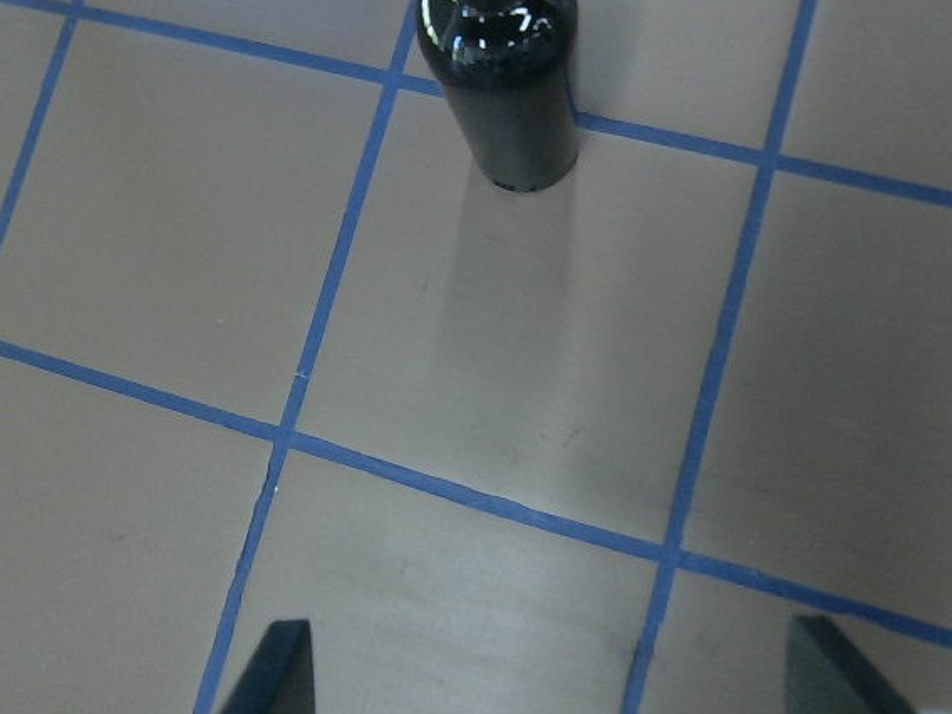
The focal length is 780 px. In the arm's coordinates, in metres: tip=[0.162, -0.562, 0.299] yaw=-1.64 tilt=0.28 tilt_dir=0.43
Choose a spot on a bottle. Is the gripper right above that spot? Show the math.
Bottle: pixel (496, 12)
Going straight down, the gripper lands at: (574, 525)
Error right in the image: about -0.023 m
Error up in the image: about 0.216 m
Image right, in the arm's axes = (cos(yaw), sin(yaw)) = (cos(-1.64), sin(-1.64)) = (-0.069, -0.998)
Image up, in the arm's axes = (-sin(yaw), cos(yaw)) = (0.998, -0.069)
Move = error right * image right + error up * image up = -0.023 * (-0.069, -0.998) + 0.216 * (0.998, -0.069) = (0.217, 0.008) m
New position = tip + move = (0.162, -0.562) + (0.217, 0.008) = (0.379, -0.554) m
Distance to move = sqrt(0.217^2 + 0.008^2) = 0.217 m
Lined up (within 0.02 m)? 0.217 >= 0.02, so no
